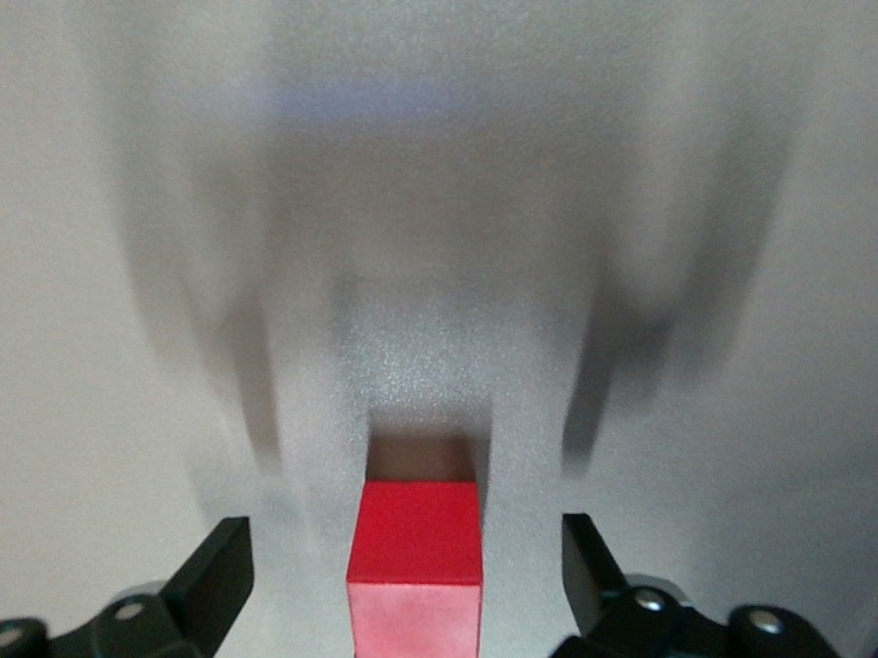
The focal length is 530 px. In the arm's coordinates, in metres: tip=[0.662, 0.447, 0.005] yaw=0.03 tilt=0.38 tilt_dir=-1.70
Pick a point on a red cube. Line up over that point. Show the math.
Red cube: pixel (416, 554)
Spot straight below the gripper: (407, 524)
Gap right in the image ≈ 0.005 m
Gap up in the image ≈ 0.010 m (as if seen from straight overhead; perspective puts the point's pixel below the landing spot)
Image right, in the arm's axes = (cos(yaw), sin(yaw)) = (cos(0.03), sin(0.03)) = (1.000, 0.030)
Image up, in the arm's axes = (-sin(yaw), cos(yaw)) = (-0.030, 1.000)
Move = gap right × image right + gap up × image up = 0.005 × (1.000, 0.030) + 0.010 × (-0.030, 1.000) = (0.005, 0.010) m
New position = tip + move = (0.662, 0.447) + (0.005, 0.010) = (0.667, 0.457) m
Length of the move = √(0.005² + 0.010²) = 0.011 m
Lined up already (within 0.02 m)? 0.011 < 0.02, so yes
